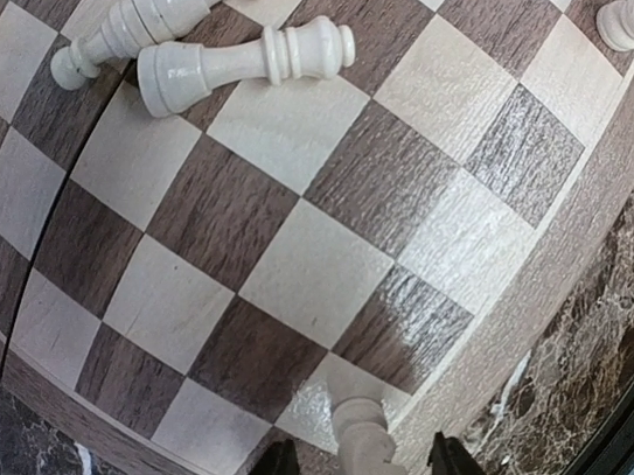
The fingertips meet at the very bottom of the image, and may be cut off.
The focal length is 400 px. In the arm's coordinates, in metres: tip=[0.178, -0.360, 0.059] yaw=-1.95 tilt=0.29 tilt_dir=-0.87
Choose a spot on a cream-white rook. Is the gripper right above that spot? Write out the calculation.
Cream-white rook: at (371, 467)
Going straight down, the gripper lands at: (364, 458)
Offset right in the image ≈ 0.000 m
Offset up in the image ≈ 0.002 m
Image right, in the arm's axes = (cos(yaw), sin(yaw)) = (cos(-1.95), sin(-1.95)) = (-0.370, -0.929)
Image up, in the arm's axes = (-sin(yaw), cos(yaw)) = (0.929, -0.370)
Move = offset right × image right + offset up × image up = 0.000 × (-0.370, -0.929) + 0.002 × (0.929, -0.370) = (0.002, -0.001) m
New position = tip + move = (0.178, -0.360) + (0.002, -0.001) = (0.180, -0.361) m
Distance to move = √(0.002² + (-0.001)²) = 0.002 m
Lined up (within 0.02 m)? 0.002 < 0.02, so yes
